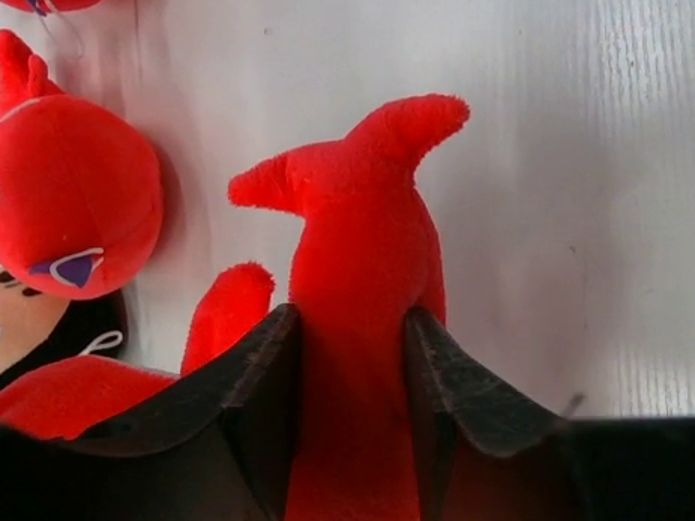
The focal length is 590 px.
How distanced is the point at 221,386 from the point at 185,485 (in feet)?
0.100

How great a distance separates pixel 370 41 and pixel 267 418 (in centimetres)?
21.9

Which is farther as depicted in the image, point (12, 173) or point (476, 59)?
point (12, 173)

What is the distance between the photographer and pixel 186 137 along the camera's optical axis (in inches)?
14.44

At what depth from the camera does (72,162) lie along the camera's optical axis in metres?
0.308

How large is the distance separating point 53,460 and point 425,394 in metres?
0.063

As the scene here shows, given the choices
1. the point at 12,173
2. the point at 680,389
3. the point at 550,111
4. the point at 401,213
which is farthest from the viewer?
the point at 12,173

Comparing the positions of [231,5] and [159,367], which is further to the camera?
[159,367]

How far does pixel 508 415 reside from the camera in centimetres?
7.8

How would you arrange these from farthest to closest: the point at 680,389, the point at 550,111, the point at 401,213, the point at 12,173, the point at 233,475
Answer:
the point at 12,173, the point at 550,111, the point at 680,389, the point at 401,213, the point at 233,475

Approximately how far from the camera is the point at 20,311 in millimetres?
363

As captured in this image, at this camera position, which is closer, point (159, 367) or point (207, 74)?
point (207, 74)

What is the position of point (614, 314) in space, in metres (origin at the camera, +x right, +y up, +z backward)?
(0.101, -0.020, -0.218)

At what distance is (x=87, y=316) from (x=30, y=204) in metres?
0.111

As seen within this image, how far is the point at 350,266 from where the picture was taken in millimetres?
143

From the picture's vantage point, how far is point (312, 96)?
0.302 m

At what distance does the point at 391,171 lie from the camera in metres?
0.154

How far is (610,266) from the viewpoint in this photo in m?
0.217

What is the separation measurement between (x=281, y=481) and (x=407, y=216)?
6.9 cm

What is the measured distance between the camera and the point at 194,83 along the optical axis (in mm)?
359

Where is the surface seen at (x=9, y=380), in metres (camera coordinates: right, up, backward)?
(-0.198, -0.070, -0.353)

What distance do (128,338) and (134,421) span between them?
36.6cm

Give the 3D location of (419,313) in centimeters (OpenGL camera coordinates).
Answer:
(1.6, -1.2, -13.3)
